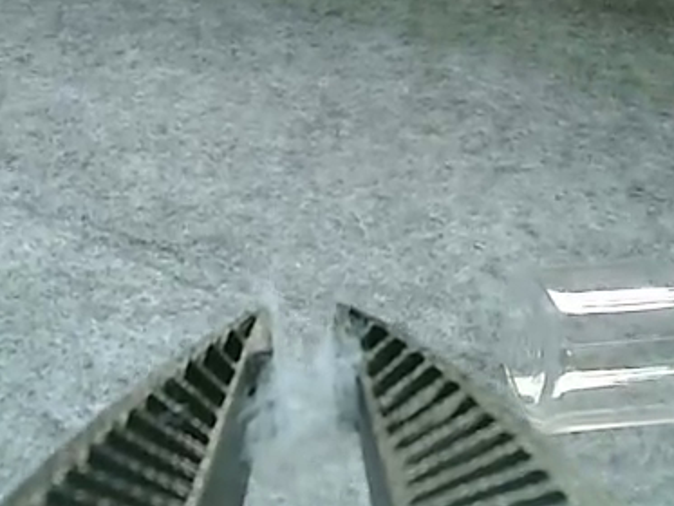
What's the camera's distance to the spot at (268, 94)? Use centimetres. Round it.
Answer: 30 cm
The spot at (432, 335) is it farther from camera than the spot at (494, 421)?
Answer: yes
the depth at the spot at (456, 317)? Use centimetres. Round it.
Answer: 24 cm
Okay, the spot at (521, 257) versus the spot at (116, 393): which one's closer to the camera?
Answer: the spot at (116, 393)
